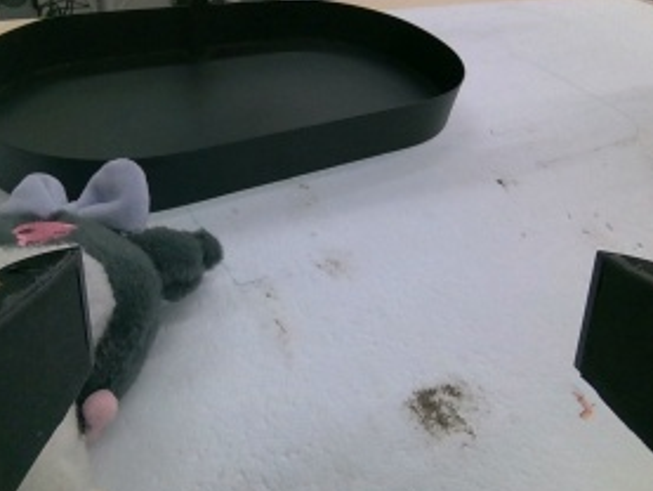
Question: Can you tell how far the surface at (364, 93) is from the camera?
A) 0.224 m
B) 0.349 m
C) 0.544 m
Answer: B

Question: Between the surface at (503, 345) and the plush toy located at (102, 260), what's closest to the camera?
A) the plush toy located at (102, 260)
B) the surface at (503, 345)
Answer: A

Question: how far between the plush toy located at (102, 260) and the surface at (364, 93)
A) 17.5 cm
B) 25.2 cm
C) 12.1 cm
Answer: B

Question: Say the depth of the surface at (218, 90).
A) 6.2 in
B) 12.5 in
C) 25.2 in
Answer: B

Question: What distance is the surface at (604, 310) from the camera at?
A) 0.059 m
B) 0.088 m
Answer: B

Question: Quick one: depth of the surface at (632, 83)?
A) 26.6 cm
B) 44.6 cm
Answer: B

